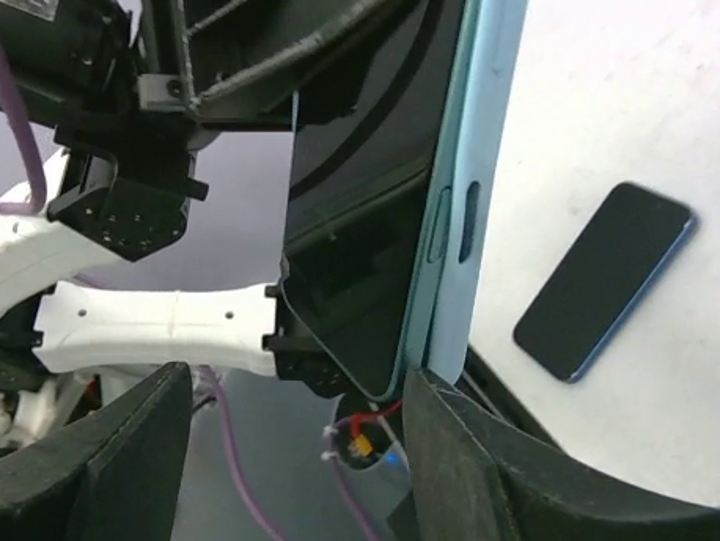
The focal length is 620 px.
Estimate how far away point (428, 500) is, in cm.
12.0
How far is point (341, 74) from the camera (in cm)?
16.1
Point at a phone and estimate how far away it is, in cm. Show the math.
Pixel: (639, 227)
Edges: (538, 360), (662, 196)
Span in pixels = √((662 - 538)² + (360 - 196)²) = 206 px
Actual span ≈ 14.3 cm
Distance = focal length · actual span / span in pixels = 620 · 14.3 / 206 = 43.0 cm
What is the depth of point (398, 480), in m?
0.549
